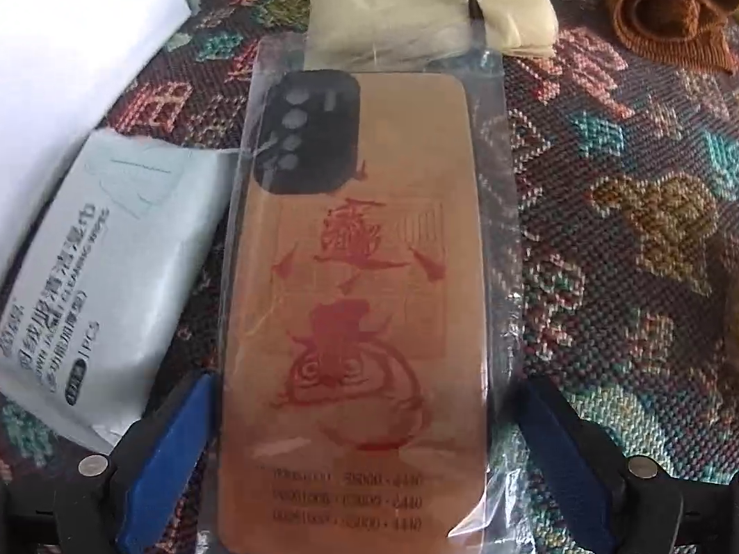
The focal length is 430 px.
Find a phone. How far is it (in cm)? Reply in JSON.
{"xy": [352, 420], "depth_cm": 10.3}
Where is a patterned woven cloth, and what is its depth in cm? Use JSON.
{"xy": [653, 172], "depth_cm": 14.1}
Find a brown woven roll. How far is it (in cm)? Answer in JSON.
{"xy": [669, 3], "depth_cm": 14.2}
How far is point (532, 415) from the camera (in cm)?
9.6
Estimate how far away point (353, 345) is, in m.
0.110
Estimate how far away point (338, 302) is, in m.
0.114
